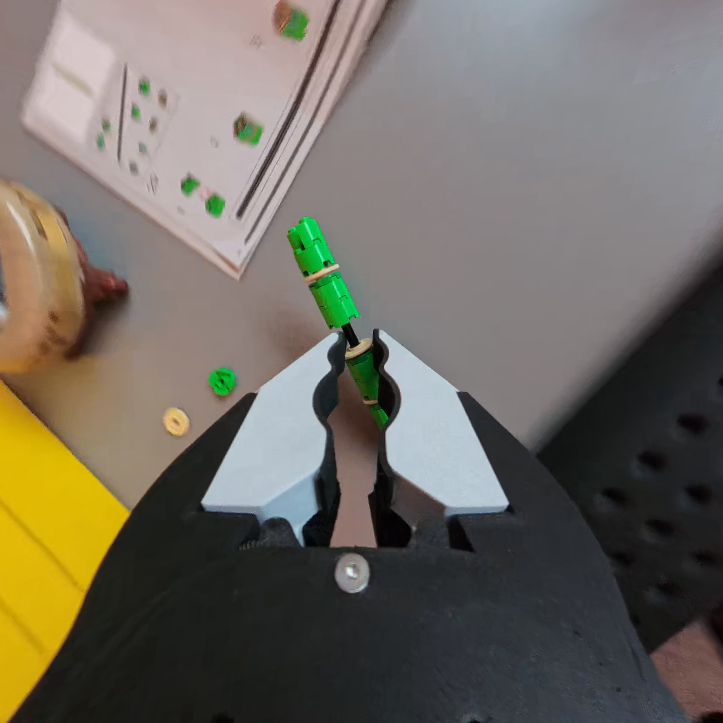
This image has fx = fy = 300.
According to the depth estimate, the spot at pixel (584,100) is 0.137 meters from the camera.
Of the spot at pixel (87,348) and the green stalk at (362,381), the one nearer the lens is the green stalk at (362,381).
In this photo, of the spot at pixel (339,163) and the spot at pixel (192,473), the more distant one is the spot at pixel (339,163).
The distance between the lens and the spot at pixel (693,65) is 0.128 meters.
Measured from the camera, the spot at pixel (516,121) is 0.143 meters away.
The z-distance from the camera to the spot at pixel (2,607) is 0.145 meters.
